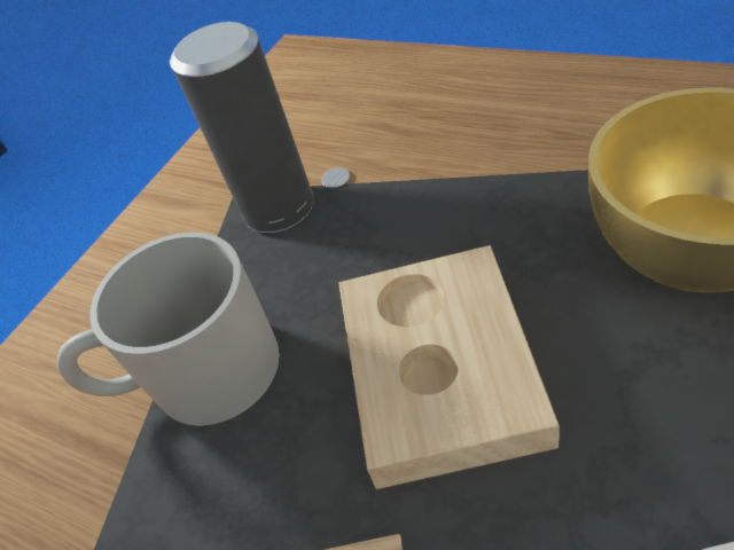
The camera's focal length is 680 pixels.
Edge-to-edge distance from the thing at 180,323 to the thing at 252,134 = 7 centimeters
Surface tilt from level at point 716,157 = 65°
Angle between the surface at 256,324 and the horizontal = 89°
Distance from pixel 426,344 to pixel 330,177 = 19 centimeters
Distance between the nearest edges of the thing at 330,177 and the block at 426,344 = 11 centimeters
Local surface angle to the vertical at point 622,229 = 4°
